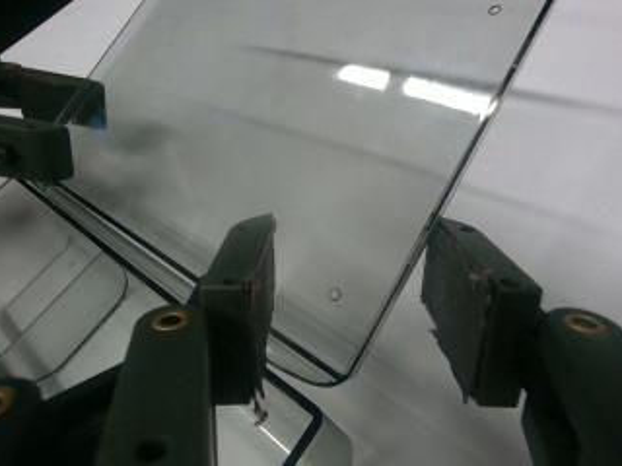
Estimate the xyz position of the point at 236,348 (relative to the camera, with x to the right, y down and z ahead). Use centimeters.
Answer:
(-1.3, 2.0, 7.3)

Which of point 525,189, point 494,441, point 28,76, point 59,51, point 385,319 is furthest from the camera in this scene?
point 59,51

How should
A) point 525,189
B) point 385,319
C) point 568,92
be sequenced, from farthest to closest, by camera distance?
point 568,92 → point 525,189 → point 385,319

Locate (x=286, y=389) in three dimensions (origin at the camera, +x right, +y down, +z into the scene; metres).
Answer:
(-0.004, 0.029, 0.077)

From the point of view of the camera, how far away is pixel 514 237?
146 millimetres

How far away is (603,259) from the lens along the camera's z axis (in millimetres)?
133

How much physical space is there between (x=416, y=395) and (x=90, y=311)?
13.2cm

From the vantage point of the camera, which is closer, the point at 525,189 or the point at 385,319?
the point at 385,319

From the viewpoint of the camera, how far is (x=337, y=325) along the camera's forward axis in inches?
5.41

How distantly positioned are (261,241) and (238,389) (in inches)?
1.15

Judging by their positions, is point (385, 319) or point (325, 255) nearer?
point (385, 319)

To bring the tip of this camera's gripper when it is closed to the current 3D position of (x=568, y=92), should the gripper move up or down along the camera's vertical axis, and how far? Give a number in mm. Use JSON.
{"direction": "up", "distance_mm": 66}

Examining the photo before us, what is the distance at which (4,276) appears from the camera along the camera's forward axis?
214mm

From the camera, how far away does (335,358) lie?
0.13 metres

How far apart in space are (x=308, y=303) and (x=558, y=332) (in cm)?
9.5

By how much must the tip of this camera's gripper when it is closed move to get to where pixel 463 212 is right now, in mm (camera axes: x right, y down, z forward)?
(49, -14, 46)

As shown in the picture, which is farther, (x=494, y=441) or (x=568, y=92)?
(x=568, y=92)

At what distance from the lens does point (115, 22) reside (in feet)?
1.29

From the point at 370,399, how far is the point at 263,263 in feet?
0.23

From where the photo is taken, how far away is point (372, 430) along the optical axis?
125 mm

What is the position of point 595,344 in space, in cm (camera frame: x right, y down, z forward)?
(4.2, 1.6, 6.2)

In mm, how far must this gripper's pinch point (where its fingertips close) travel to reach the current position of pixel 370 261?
46

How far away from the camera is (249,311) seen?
7.2cm

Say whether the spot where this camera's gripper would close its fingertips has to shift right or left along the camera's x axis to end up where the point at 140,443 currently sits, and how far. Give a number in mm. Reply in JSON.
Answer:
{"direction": "left", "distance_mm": 27}

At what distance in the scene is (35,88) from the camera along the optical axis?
19.8 centimetres

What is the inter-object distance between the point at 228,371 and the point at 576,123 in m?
0.17

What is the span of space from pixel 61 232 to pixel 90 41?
0.845 ft
